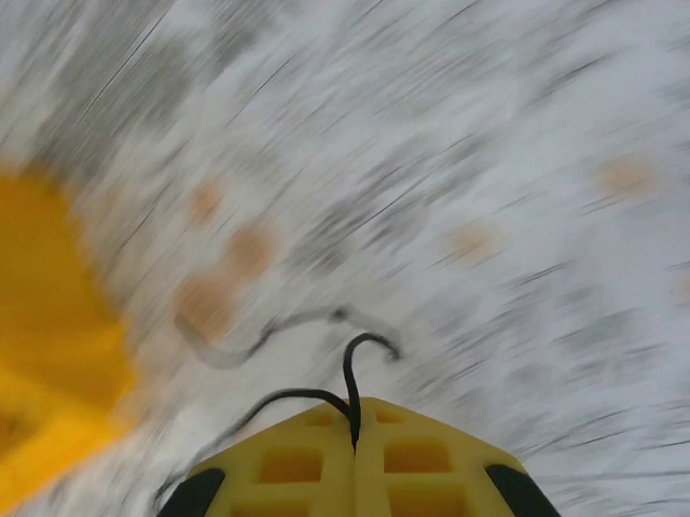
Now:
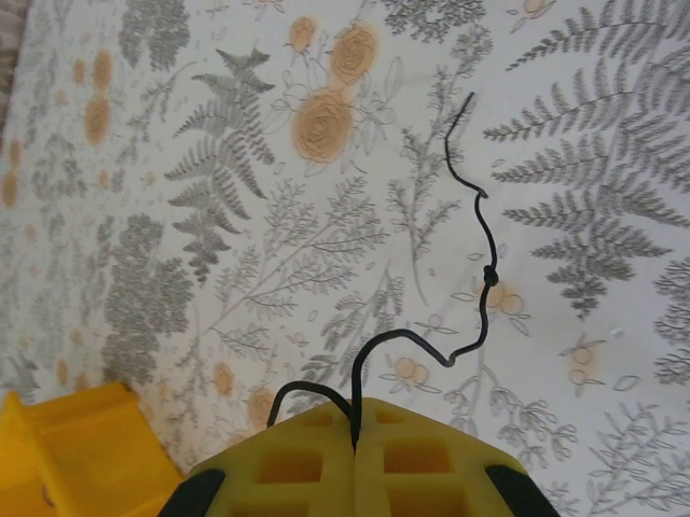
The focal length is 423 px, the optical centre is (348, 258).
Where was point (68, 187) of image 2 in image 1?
out of view
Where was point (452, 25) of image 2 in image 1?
out of view
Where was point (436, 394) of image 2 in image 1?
[497, 277]
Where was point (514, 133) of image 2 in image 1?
out of view
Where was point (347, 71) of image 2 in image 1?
out of view
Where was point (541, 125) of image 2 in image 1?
out of view
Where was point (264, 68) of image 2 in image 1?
out of view
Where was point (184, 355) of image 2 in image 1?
[157, 162]
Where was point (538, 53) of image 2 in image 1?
out of view
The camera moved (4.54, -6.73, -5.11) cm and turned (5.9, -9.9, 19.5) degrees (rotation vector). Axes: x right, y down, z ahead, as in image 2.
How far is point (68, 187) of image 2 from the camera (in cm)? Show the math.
In image 1: out of view, so can't triangulate
Depth ≈ 38.3 cm
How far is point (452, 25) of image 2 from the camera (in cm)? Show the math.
In image 1: out of view, so can't triangulate
Depth ≈ 19.7 cm
